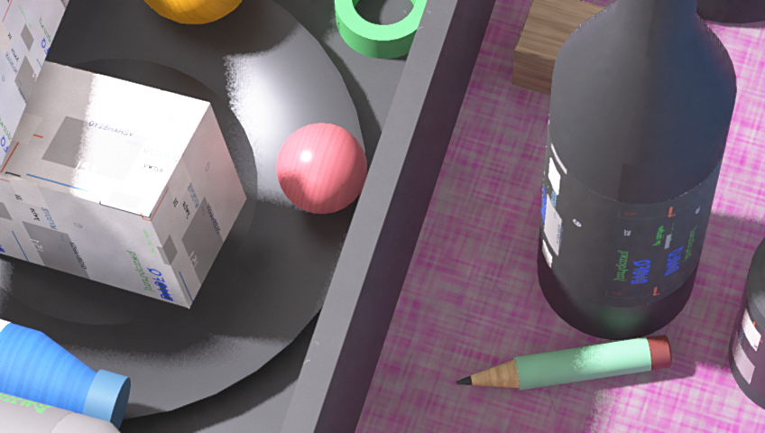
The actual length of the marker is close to ten centimetres.
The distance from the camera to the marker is one hundred seventeen centimetres.
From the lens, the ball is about one hundred seventeen centimetres away.
